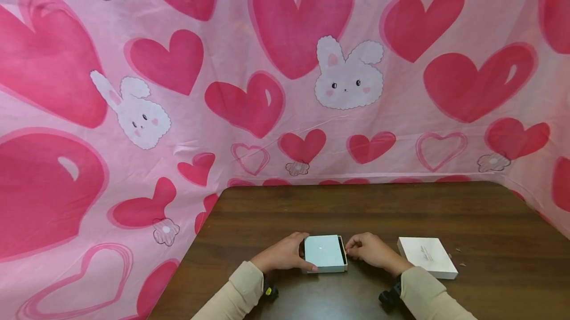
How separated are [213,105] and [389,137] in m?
0.553

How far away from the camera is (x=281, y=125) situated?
2.100 ft

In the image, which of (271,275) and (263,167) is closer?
(271,275)

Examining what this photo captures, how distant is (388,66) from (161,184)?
0.655m

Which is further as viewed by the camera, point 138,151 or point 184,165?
point 184,165

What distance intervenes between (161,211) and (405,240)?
2.100 feet

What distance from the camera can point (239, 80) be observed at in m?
0.595

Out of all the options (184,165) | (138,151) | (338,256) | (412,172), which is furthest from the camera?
(412,172)

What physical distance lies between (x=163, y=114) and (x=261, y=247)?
1.660 ft

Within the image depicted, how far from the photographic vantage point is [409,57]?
0.516 meters

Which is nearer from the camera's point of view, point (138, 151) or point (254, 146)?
point (138, 151)

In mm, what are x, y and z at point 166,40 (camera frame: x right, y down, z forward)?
(-276, -305, 478)

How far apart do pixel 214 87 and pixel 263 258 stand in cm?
50.9

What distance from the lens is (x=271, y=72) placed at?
1.798ft

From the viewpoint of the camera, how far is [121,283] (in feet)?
1.377

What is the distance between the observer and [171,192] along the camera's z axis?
0.554 meters

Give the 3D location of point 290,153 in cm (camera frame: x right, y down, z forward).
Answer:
(1.7, -2.1, 71.5)

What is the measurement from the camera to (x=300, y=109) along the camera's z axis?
0.604m

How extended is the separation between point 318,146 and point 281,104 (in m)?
0.195

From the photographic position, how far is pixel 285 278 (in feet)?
1.752

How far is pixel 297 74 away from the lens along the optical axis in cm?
54.3

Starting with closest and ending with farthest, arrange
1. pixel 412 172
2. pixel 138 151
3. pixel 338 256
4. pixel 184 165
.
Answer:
pixel 138 151
pixel 338 256
pixel 184 165
pixel 412 172

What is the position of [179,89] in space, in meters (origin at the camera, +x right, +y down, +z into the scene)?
(-0.282, -0.205, 0.545)
